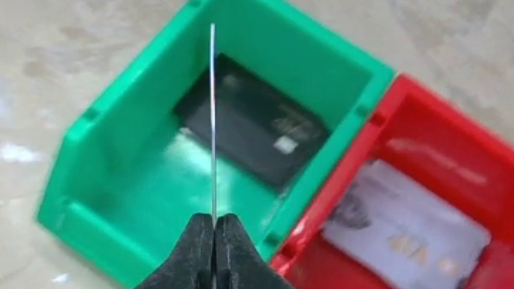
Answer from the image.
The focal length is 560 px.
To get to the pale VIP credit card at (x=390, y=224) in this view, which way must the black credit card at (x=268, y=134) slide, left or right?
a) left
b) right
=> b) right
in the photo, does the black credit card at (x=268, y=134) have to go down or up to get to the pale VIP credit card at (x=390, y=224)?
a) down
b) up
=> a) down
